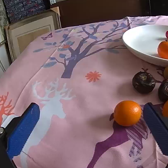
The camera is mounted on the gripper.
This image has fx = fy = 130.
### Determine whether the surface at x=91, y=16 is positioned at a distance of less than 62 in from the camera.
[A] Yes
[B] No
[A] Yes

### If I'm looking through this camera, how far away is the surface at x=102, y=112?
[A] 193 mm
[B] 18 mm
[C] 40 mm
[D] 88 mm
[A] 193 mm

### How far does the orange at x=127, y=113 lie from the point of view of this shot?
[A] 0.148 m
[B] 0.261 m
[A] 0.148 m

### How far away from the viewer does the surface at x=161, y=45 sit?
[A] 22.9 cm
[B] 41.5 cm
[A] 22.9 cm

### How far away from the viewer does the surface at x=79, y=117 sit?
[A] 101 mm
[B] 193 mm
[B] 193 mm

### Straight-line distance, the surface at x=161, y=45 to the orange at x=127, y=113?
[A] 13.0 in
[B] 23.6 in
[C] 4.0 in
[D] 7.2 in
[D] 7.2 in

